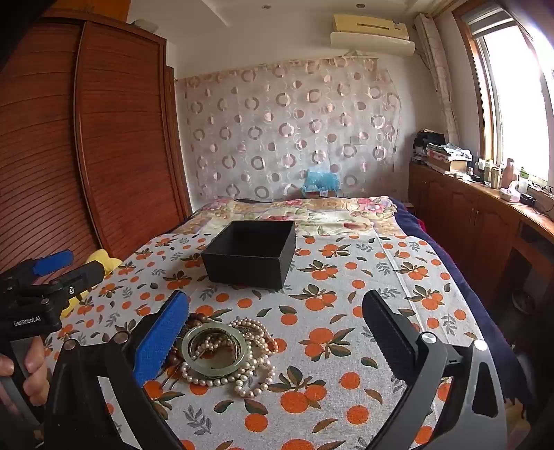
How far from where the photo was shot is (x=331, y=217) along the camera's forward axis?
1.257 metres

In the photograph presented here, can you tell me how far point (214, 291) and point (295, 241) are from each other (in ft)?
0.569

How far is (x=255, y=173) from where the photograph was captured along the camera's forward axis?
2.184m

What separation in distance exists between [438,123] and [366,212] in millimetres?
1587

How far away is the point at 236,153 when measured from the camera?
2114mm

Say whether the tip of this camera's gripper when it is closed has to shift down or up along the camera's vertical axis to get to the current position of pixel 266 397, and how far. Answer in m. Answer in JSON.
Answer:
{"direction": "down", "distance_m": 0.123}

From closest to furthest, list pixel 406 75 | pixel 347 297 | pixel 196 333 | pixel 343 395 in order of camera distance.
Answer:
pixel 343 395 < pixel 196 333 < pixel 347 297 < pixel 406 75

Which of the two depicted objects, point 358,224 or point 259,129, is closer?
point 358,224

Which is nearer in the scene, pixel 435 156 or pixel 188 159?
pixel 435 156

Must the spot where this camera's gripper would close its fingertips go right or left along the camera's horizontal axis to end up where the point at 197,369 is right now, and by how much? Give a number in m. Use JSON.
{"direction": "left", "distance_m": 0.084}

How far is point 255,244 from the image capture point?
418mm

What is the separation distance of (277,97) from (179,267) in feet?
6.614

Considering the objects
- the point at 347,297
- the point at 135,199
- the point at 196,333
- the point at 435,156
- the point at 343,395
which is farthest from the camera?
the point at 435,156

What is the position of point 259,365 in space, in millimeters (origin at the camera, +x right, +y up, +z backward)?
(-17, -141, -196)

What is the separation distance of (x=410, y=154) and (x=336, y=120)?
87.0 centimetres

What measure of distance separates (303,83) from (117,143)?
1736mm

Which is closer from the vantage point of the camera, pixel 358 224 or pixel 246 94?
pixel 358 224

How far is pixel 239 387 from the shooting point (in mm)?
169

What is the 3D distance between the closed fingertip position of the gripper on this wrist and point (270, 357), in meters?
0.128

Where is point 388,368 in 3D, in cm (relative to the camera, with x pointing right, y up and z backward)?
(11.8, -14.2, -16.8)

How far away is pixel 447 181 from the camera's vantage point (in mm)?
1214

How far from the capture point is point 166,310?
0.086 meters

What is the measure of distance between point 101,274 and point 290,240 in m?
0.284

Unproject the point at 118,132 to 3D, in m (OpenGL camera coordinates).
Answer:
(-0.810, 0.521, -0.783)

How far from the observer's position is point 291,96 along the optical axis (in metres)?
1.784

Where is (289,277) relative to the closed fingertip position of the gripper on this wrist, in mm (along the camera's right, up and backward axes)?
(20, -33, -207)

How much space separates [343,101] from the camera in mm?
1721
